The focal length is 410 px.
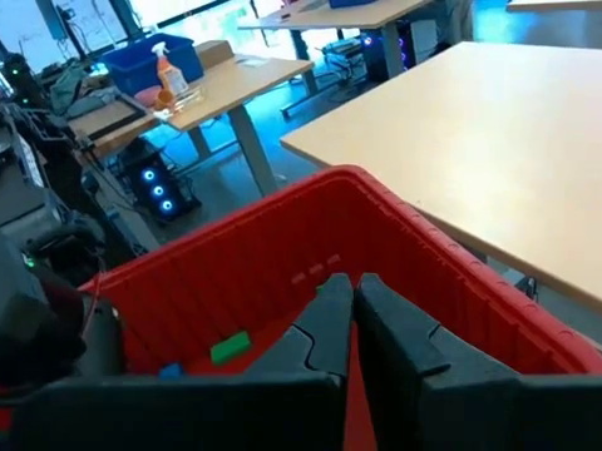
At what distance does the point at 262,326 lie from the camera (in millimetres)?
597

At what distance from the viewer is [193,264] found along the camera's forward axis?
1.705ft

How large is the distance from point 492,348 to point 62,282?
0.332 meters

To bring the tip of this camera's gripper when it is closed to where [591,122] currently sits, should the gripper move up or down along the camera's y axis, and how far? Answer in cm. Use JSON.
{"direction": "up", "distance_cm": 21.9}

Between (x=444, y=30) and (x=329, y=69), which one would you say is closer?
(x=444, y=30)

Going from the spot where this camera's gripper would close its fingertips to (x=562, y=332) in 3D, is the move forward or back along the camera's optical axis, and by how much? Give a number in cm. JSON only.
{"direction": "forward", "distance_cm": 17.4}

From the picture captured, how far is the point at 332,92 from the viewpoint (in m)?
3.572

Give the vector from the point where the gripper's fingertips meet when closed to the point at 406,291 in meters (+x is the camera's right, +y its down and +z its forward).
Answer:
(0.109, 0.060, 0.369)

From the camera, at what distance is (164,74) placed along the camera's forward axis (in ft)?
6.854

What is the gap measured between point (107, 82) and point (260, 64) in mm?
1013

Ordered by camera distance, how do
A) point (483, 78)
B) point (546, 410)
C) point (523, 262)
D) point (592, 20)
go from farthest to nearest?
point (592, 20) → point (483, 78) → point (523, 262) → point (546, 410)

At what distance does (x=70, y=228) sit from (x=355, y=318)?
23.6cm

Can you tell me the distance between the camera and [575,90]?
0.862 metres

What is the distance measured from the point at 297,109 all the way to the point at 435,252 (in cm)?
332.0

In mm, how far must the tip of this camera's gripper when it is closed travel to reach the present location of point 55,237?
227

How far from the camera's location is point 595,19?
9.401 ft

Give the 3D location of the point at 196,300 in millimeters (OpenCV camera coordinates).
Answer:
(-136, 97, 542)

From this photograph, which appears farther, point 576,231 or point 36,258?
point 576,231

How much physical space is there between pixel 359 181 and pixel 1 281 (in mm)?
413

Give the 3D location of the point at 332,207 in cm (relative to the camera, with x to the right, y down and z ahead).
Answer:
(4.4, -2.5, 55.7)

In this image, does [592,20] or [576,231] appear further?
[592,20]

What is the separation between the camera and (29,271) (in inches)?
7.14

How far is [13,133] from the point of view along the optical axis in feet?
1.174

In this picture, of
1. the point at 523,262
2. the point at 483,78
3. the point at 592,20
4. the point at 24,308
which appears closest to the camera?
the point at 24,308

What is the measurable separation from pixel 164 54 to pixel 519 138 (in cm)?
192.8

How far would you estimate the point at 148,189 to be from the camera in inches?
100.51

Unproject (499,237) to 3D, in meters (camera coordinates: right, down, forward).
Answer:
(0.306, 0.018, 0.612)
